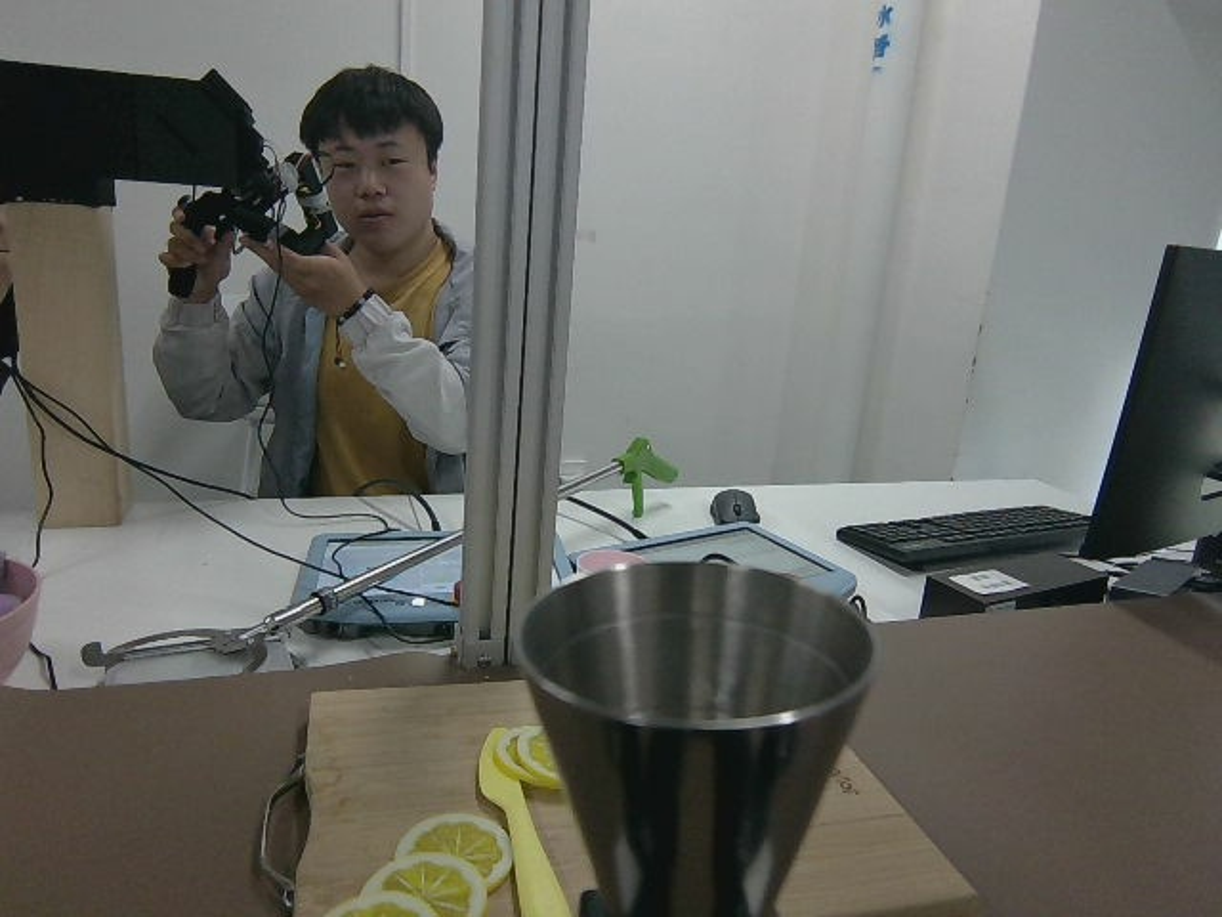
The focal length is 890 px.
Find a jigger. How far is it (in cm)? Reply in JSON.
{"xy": [697, 736], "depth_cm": 12.2}
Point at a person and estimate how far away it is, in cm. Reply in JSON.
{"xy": [363, 325], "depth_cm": 116.8}
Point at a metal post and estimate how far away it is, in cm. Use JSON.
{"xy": [520, 325], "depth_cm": 58.1}
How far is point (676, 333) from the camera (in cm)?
274.7
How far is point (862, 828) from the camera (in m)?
0.486
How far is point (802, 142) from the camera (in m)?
2.692
